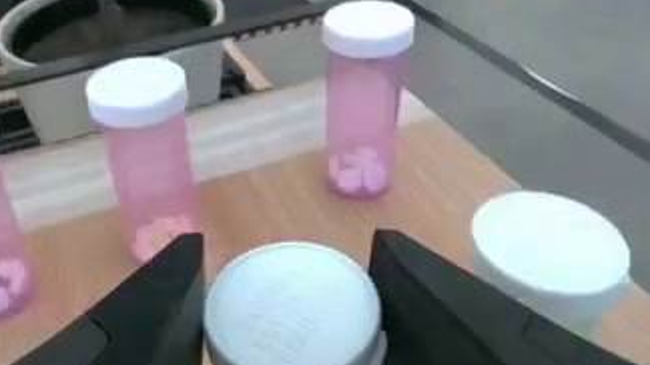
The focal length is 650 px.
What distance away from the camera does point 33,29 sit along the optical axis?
0.372m

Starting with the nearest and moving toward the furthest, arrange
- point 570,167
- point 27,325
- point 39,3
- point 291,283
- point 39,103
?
point 291,283 → point 27,325 → point 39,103 → point 39,3 → point 570,167

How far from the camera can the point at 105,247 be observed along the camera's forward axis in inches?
7.94

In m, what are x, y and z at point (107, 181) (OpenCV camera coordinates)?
(-0.079, 0.000, 0.227)

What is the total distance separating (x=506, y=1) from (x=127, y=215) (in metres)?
2.682

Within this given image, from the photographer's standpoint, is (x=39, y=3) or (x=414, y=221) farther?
(x=39, y=3)

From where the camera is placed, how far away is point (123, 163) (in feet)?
0.561

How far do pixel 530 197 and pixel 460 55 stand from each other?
89.49 inches

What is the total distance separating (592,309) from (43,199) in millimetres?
174

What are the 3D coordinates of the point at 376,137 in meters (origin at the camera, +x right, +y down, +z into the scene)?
(0.015, -0.014, 0.211)

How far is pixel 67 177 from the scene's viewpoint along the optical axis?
0.744ft

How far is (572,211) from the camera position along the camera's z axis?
12.9 centimetres

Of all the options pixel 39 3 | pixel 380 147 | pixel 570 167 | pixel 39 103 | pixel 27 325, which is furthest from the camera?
pixel 570 167

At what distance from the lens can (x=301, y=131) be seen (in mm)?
255

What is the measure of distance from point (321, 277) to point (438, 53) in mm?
2312

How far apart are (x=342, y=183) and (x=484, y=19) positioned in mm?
2462

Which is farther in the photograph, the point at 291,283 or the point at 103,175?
the point at 103,175

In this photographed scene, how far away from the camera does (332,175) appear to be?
226 mm

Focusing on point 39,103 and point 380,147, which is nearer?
point 380,147

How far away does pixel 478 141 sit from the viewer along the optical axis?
6.337ft

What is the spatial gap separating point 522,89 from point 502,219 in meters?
2.134

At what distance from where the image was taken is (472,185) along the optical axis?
234 mm

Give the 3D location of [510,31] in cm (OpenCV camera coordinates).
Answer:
(66.2, -55.3, 246.1)
